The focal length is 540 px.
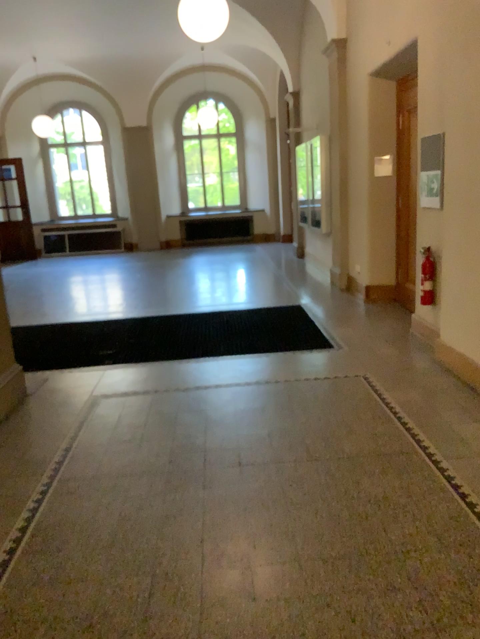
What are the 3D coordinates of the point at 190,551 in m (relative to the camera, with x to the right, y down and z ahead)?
(-0.21, 1.02, 2.29)

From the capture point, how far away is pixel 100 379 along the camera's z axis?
447cm

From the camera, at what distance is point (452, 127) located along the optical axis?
377 centimetres

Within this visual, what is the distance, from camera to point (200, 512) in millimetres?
2566

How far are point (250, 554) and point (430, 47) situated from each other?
3627 millimetres

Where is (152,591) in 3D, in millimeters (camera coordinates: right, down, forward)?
(-333, 1078, 2076)

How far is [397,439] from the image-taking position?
3.15 metres

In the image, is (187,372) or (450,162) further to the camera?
(187,372)

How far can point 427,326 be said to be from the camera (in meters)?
4.55

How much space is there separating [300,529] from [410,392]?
69.2 inches

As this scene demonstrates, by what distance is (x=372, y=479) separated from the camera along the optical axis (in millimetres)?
2754

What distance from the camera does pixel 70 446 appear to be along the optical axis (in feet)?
10.9

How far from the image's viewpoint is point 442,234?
13.6 ft

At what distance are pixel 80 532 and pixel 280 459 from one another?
1.12 m

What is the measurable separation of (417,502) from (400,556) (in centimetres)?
42

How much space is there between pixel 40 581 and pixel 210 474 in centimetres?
100

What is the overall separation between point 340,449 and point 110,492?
129cm

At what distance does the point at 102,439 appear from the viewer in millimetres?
3393

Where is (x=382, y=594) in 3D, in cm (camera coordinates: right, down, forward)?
(53, 104, 199)
